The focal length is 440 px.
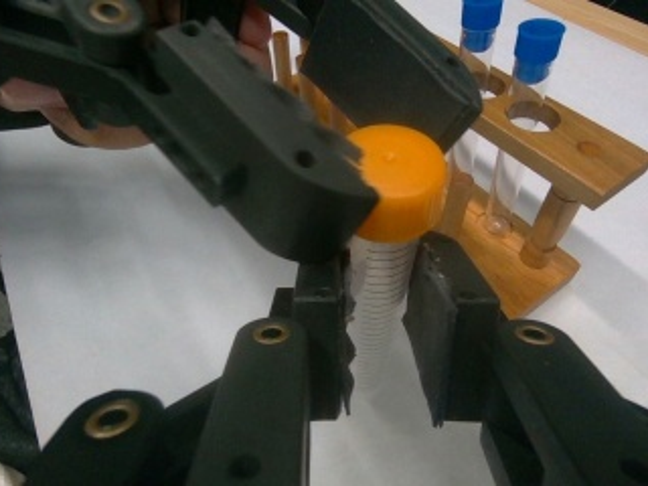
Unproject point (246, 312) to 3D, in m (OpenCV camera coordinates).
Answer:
(-0.040, 0.036, 0.229)

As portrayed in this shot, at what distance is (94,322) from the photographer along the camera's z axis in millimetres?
230

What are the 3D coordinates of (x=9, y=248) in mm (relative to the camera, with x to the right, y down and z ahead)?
(-188, 3, 265)

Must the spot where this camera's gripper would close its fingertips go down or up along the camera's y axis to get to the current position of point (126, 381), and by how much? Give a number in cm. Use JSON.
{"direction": "down", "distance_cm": 5.9}

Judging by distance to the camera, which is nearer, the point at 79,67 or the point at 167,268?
the point at 79,67

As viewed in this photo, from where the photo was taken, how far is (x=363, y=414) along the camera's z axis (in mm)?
194

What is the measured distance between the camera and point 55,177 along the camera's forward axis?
0.991ft

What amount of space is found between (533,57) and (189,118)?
14.5cm

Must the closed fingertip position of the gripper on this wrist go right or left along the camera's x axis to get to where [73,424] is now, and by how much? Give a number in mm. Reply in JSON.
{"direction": "left", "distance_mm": 43}

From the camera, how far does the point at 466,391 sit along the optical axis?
0.257 ft

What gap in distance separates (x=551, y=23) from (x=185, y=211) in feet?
0.71

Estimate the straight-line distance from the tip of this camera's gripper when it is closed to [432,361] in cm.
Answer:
3.5

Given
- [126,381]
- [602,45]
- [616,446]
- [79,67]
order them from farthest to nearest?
1. [602,45]
2. [126,381]
3. [79,67]
4. [616,446]

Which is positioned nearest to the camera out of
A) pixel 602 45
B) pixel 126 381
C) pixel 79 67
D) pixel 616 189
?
pixel 79 67

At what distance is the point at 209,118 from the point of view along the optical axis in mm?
66

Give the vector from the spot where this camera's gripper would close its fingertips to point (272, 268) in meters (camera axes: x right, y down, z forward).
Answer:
(-0.040, 0.008, 0.133)

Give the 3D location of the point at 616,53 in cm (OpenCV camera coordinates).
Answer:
(25.3, -16.4, 37.1)

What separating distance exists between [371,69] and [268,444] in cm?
7.4

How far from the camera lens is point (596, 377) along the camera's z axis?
0.06 meters

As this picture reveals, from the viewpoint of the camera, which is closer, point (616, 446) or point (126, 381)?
point (616, 446)

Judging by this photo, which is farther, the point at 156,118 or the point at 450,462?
the point at 450,462

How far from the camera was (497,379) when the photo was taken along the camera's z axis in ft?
0.24

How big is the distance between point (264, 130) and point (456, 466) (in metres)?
0.17

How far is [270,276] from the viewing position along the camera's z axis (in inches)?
9.50

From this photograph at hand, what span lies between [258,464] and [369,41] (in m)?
0.08

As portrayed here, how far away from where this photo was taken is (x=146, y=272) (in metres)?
0.25

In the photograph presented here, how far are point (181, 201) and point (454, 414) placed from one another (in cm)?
23.9
